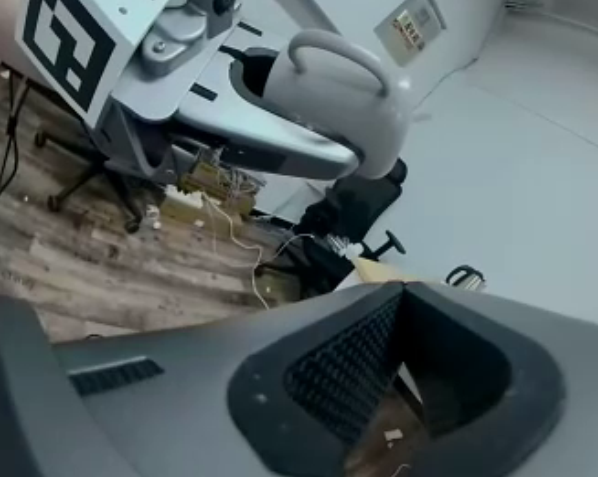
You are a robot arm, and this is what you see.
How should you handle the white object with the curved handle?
Grip it gently and keep it upright.
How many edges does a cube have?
A cube has twelve edges.
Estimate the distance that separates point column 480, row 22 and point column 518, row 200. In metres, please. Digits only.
1.51
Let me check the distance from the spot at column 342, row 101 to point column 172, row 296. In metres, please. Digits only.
1.27
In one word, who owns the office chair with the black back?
Unknown
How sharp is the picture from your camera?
The picture is somewhat soft and grainy, though the main shapes are still clear.
